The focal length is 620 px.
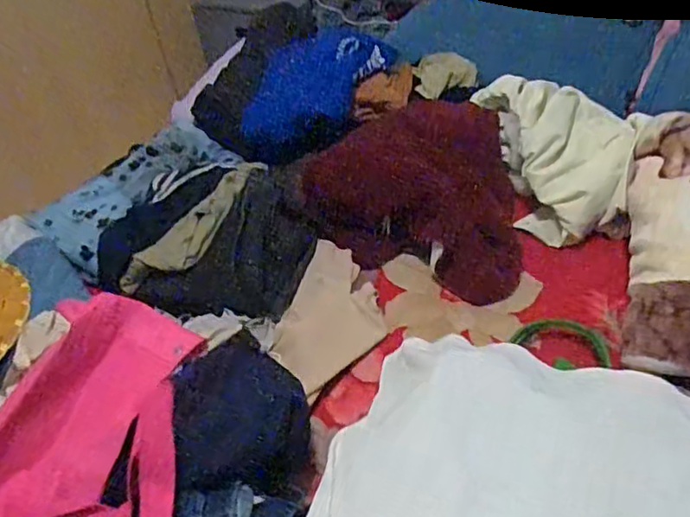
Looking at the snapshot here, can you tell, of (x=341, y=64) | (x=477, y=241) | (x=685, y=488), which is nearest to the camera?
(x=685, y=488)

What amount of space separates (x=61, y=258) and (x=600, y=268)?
93.8 centimetres

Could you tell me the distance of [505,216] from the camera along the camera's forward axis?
3.904 ft

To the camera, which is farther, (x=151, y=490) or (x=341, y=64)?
(x=341, y=64)

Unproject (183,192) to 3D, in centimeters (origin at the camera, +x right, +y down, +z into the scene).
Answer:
(-29.3, -12.0, 111.9)

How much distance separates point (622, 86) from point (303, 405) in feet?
3.666

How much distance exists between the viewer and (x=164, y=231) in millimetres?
1097

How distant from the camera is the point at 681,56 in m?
1.420

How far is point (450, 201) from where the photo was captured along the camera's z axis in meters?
1.208

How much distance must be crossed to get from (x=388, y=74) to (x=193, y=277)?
2.212 feet

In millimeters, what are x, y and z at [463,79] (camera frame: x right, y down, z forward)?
(273, -412, 1415)

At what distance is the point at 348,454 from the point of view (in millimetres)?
709

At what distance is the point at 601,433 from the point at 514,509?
0.131 metres

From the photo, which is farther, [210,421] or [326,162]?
[326,162]

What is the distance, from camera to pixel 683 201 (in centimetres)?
91.3

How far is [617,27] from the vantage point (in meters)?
1.495

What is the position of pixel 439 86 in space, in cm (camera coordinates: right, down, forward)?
(21.6, -39.1, 140.4)

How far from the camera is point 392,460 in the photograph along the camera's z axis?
0.687 m

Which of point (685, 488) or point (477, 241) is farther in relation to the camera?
point (477, 241)

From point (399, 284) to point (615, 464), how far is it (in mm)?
521

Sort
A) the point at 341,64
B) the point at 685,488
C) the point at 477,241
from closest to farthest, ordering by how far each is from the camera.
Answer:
the point at 685,488, the point at 477,241, the point at 341,64

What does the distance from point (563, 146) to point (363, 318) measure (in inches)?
20.13

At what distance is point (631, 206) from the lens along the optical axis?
99.3 centimetres
